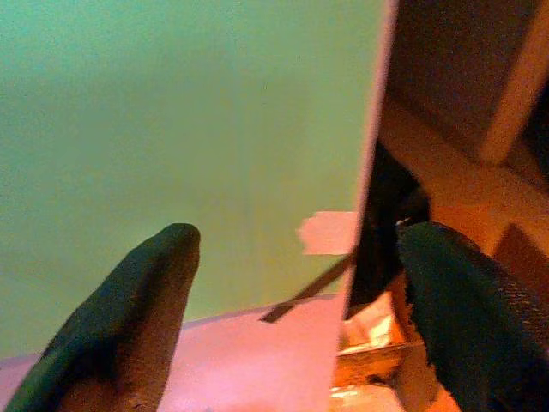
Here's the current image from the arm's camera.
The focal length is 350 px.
> Estimate the camera's range to point (317, 386).
a: 33.4 inches
b: 15.5 inches
b
> Tell me the distance between the camera and point (276, 188).
a: 4.3 inches
b: 2.3 inches
c: 7.9 inches
d: 14.5 inches
c
> distance camera point (258, 348)
a: 12.2 inches
b: 19.3 inches
a
